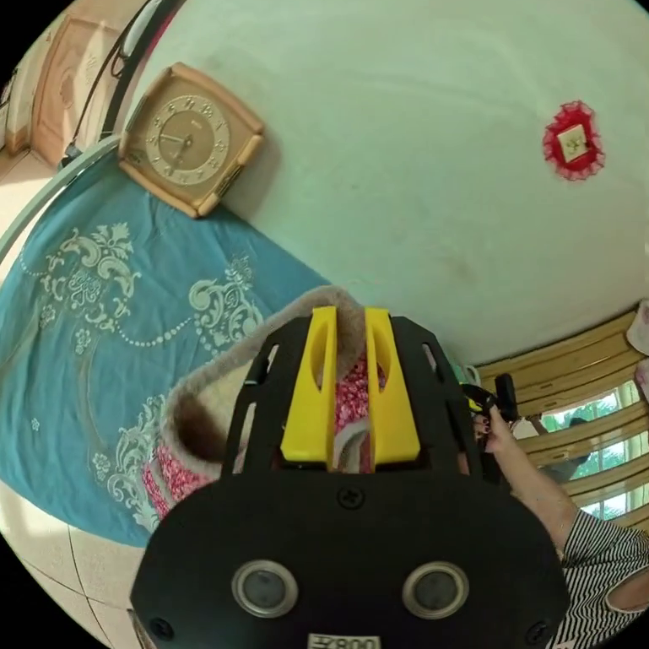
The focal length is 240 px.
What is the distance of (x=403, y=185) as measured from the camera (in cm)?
70.7

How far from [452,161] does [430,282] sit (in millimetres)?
584

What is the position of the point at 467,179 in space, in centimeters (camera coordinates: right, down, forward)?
(48.9, -51.1, 63.5)

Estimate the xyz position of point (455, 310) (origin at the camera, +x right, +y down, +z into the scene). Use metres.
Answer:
(0.744, -0.075, 1.215)

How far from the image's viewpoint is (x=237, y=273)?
80.9cm

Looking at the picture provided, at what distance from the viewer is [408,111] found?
0.50 meters

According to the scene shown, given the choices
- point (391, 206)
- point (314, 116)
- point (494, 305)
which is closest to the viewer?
point (314, 116)

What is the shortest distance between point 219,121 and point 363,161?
0.47m

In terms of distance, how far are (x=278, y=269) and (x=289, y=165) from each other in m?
0.40

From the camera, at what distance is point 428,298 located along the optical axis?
3.804 feet

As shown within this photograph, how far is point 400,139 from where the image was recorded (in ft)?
1.90

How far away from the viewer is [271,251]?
943 mm

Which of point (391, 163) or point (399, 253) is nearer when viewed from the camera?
point (391, 163)

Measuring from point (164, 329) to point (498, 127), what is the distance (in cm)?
118.9

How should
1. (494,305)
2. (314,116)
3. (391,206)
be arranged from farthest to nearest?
(494,305) → (391,206) → (314,116)

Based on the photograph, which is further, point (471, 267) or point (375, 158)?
point (471, 267)

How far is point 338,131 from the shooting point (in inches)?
23.11

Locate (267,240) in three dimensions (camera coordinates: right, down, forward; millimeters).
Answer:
(-247, -350, 952)

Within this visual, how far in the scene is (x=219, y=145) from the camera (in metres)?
0.57

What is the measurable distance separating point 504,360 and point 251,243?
2010 millimetres

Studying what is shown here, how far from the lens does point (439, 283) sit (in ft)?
3.50

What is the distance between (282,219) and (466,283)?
91.6 centimetres

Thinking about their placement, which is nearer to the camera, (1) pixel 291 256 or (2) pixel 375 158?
(2) pixel 375 158
